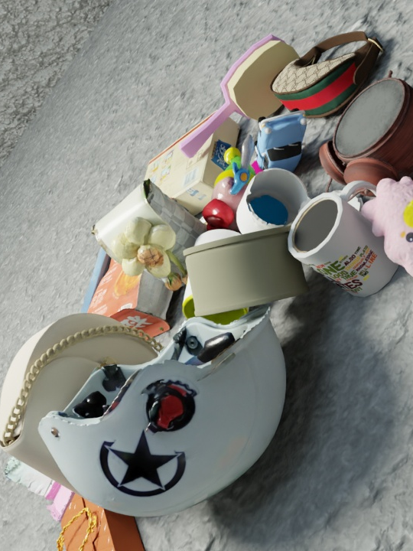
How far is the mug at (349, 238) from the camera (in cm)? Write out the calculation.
Opposite edges: (355, 181), (355, 296)
True size across the line of sight ≈ 11.8 cm
Size in the image = 296 − 181 = 115 px
Focal length ≈ 700 px
Depth = focal length × true size / size in the image = 700 × 11.8 / 115 = 71.8 cm
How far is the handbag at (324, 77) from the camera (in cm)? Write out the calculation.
Opposite edges: (285, 107), (380, 43)
True size across the line of sight ≈ 15.7 cm
Size in the image = √((380 − 285)² + (107 − 43)²) = 115 px
Depth = focal length × true size / size in the image = 700 × 15.7 / 115 = 95.6 cm
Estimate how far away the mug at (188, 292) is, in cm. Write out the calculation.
Opposite edges: (217, 228), (217, 323)
True size across the line of sight ≈ 12.2 cm
Size in the image = 323 − 228 = 95 px
Depth = focal length × true size / size in the image = 700 × 12.2 / 95 = 89.9 cm
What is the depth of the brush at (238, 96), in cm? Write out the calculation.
Opposite edges: (272, 35), (190, 157)
True size across the line of sight ≈ 22.4 cm
Size in the image = √((272 − 190)² + (157 − 35)²) = 147 px
Depth = focal length × true size / size in the image = 700 × 22.4 / 147 = 106.7 cm
